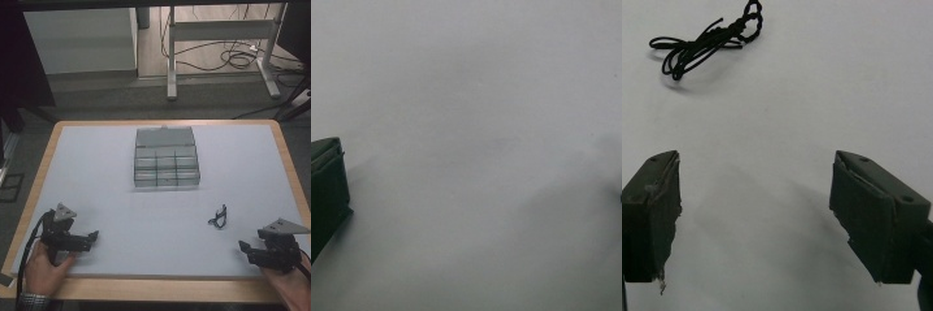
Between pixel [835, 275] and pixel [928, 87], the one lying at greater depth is pixel [928, 87].
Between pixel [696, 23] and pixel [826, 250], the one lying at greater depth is pixel [696, 23].
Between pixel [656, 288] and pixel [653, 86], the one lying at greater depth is pixel [653, 86].
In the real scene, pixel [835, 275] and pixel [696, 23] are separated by 15.9 cm, point to point.
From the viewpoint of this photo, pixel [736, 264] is 10.9 cm away.
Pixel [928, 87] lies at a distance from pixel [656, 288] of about 16.0 cm.
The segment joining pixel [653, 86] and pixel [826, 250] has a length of 11.8 cm.
